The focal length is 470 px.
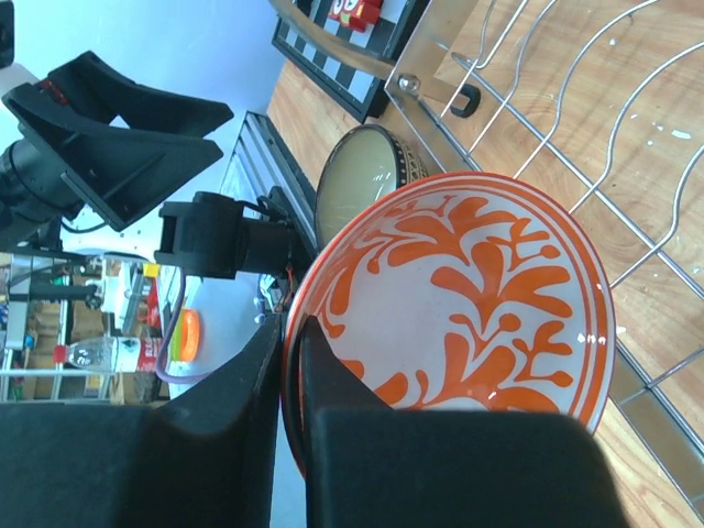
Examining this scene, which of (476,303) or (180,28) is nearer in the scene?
(476,303)

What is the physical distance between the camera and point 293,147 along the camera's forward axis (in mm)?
597

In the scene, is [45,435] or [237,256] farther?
[237,256]

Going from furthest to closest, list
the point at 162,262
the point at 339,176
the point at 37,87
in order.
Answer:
the point at 162,262
the point at 339,176
the point at 37,87

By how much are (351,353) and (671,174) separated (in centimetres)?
18.4

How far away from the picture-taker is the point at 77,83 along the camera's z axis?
0.33 m

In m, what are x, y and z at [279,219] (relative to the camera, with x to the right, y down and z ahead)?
(-0.089, -0.055, 0.575)

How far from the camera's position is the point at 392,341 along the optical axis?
0.578ft

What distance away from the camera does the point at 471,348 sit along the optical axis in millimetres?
181

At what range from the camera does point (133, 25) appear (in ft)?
1.99

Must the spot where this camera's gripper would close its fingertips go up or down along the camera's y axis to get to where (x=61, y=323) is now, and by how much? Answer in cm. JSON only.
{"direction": "down", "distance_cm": 39.7}

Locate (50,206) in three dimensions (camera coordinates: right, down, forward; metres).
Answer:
(-0.220, -0.042, 0.325)

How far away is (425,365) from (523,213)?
64 mm

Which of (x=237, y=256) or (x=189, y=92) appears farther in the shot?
(x=189, y=92)

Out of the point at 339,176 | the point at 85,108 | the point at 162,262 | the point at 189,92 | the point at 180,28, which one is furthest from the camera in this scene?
the point at 189,92

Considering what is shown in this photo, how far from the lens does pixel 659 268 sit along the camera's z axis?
0.780 feet

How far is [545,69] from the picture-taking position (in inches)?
11.95

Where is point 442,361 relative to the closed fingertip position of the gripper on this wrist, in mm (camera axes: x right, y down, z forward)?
(52, 18, 31)

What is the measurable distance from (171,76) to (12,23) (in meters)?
0.40

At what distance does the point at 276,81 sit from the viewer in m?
0.67

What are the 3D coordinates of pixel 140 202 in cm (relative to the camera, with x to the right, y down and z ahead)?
(-13.8, -4.0, 29.6)

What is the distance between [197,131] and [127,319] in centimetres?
109.5

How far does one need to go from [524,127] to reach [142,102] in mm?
283

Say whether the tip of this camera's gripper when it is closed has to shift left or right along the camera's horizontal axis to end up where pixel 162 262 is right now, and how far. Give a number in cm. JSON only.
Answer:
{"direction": "left", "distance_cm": 17.8}

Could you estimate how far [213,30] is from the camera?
2.121ft

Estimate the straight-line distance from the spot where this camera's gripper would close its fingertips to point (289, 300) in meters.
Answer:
0.39

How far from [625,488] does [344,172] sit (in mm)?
279
